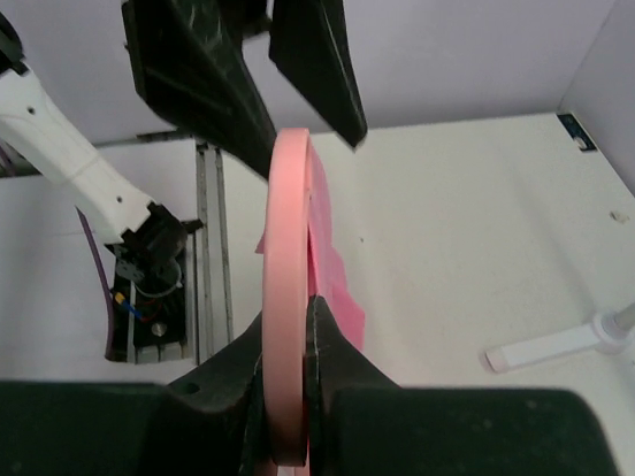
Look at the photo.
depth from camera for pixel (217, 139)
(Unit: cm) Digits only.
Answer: 21.2
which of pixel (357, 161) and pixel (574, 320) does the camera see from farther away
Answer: pixel (357, 161)
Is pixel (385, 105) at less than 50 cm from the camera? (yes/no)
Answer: no
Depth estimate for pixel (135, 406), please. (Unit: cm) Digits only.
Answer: 3.2
